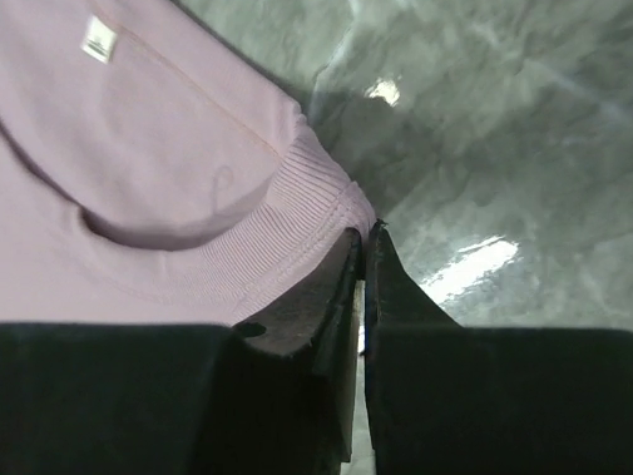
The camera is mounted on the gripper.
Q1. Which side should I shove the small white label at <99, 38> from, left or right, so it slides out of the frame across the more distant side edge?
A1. Left.

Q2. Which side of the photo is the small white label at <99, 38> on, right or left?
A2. Left.

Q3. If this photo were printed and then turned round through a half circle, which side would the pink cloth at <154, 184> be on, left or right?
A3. Right.

